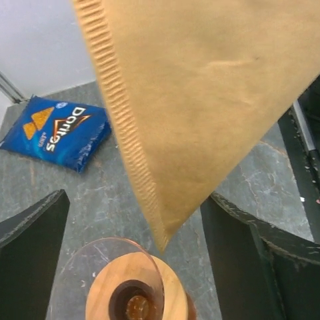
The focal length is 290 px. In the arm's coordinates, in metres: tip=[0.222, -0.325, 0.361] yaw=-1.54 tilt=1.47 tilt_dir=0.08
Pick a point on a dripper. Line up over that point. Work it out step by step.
Dripper: pixel (133, 290)
Going straight down, the gripper lands at: (228, 295)
Offset right in the picture ~ -0.091 m
Offset up in the picture ~ -0.008 m
Picture right, in the arm's axes = (cos(yaw), sin(yaw)) = (cos(-1.54), sin(-1.54)) = (0.031, -1.000)
Picture up, in the arm's axes = (-sin(yaw), cos(yaw)) = (1.000, 0.031)
Move = offset right * picture right + offset up * picture up = -0.091 * (0.031, -1.000) + (-0.008) * (1.000, 0.031) = (-0.011, 0.091) m
Target = tip + move = (0.222, -0.325) + (-0.011, 0.091) = (0.211, -0.234) m
Length of the move = sqrt((-0.011)**2 + 0.091**2) = 0.092 m
Lined up before the move (within 0.02 m)? 0.092 >= 0.02, so no
